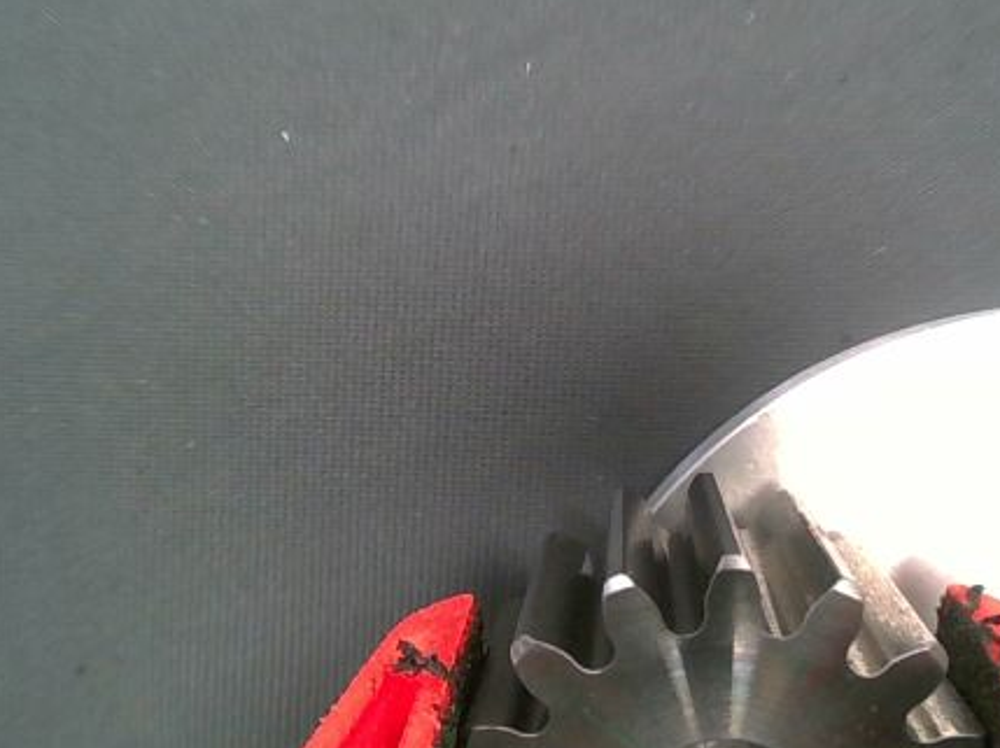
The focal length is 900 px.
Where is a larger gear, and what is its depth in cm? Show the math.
Position in the image: (726, 725)
Edges: (472, 716), (968, 716)
Span in pixels = 968 - 472 = 496 px
True span ~ 4.5 cm
Depth = focal length * true span / span in pixels = 900 * 4.5 / 496 = 8.2 cm
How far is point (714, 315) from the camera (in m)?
0.117
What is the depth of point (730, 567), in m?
0.076
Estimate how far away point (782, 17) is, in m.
0.112
